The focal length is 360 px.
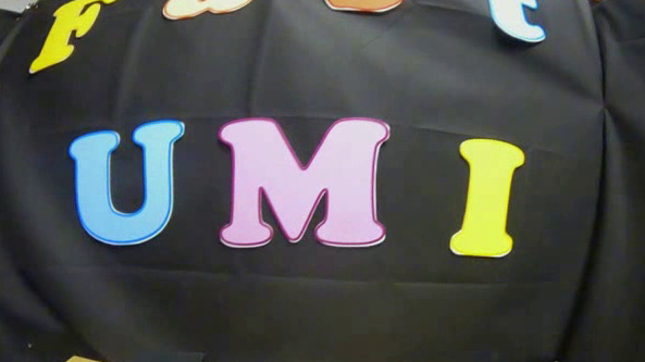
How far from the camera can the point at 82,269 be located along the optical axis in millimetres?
792

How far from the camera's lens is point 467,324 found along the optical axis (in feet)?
2.585

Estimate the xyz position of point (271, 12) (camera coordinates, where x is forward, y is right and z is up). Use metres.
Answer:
(0.810, -0.145, 0.502)

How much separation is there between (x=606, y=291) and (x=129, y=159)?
131.4 centimetres

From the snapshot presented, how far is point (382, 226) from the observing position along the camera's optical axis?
0.800 metres

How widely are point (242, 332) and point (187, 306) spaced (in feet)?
0.519

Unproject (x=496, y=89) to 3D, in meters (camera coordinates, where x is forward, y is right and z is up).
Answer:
(0.810, 0.417, 0.291)

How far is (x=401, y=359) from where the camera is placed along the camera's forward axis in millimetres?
782

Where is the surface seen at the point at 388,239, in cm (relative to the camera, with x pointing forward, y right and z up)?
(79.9, 15.2, -15.3)

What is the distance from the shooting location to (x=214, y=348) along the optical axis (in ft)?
2.582

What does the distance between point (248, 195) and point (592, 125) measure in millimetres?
952

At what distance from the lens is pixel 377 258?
79.8 centimetres

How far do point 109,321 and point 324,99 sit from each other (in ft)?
2.774

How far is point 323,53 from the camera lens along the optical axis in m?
0.808

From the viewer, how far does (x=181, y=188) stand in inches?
31.72

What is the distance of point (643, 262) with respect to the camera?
61.7 cm

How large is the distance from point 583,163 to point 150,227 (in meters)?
1.151

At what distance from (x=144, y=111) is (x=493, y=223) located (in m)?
0.923
